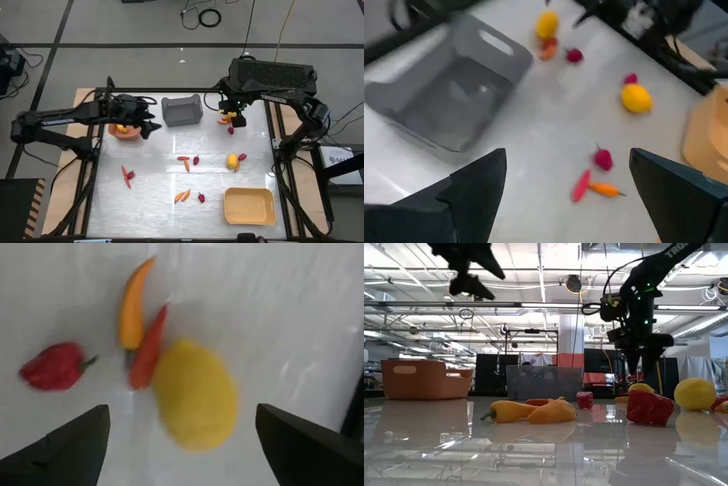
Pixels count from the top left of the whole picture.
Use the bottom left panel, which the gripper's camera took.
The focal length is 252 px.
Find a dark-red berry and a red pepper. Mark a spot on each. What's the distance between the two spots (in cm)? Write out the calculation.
Dark-red berry: pixel (52, 365), depth ≈ 15.0 cm
Red pepper: pixel (150, 347), depth ≈ 16.1 cm
Gap across the image ≈ 5.9 cm
Depth gap = 16.1 − 15.0 = 1.1 cm
Total distance = √(gap across the image² + depth gap²) = √(5.9² + 1.1²) = 6.0 cm
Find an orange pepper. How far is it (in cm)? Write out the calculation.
Location: (131, 303)
Edges: (127, 349), (139, 264)
Apparent size = √((139 − 127)² + (349 − 264)²) = 86 px
Actual size ≈ 5.0 cm
Distance = focal length × actual size / apparent size = 252 × 5.0 / 86 = 14.7 cm
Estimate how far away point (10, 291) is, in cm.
14.8
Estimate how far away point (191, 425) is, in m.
0.146
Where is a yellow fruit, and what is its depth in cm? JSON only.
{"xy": [197, 394], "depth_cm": 14.4}
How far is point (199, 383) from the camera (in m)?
0.144
